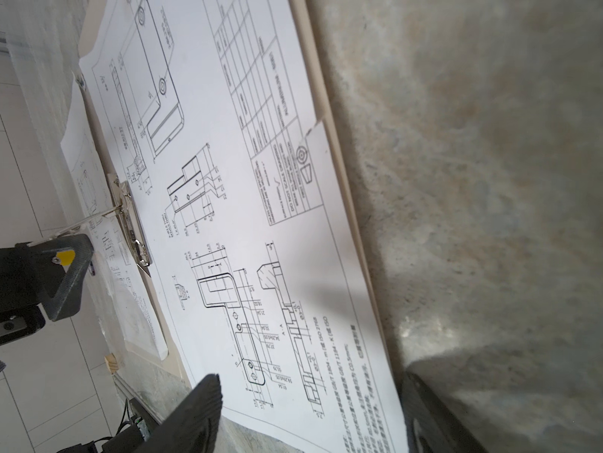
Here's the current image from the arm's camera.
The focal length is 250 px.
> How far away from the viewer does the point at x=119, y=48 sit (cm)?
19.6
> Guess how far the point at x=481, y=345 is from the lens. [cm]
7.1
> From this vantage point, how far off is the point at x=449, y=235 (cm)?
7.2
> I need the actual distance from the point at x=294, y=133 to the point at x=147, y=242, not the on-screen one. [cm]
21.1
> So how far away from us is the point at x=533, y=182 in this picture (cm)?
5.8
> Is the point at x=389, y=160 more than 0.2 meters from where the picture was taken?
No
